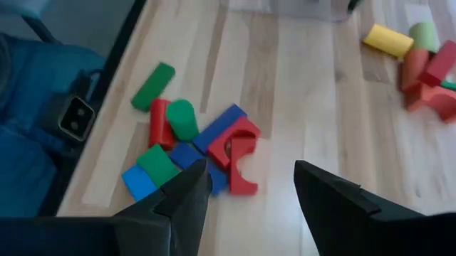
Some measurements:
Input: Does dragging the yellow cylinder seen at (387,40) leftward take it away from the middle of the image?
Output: No
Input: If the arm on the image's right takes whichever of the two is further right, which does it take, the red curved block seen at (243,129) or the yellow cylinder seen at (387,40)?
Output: The yellow cylinder
